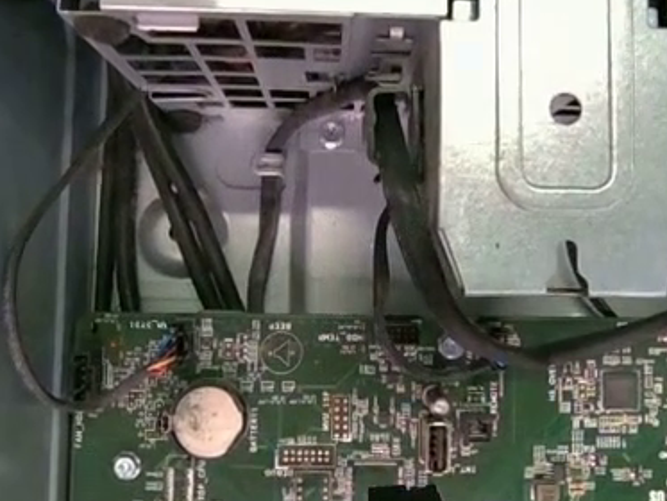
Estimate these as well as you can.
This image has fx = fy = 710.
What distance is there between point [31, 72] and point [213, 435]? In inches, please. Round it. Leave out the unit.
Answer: 4
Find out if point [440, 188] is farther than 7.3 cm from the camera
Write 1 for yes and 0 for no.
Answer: 1
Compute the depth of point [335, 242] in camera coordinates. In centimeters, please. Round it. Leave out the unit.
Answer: 23
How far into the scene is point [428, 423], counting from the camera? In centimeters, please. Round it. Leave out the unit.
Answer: 20
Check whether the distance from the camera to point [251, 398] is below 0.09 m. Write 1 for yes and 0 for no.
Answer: 0
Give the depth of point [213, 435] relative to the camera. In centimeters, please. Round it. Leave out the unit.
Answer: 21
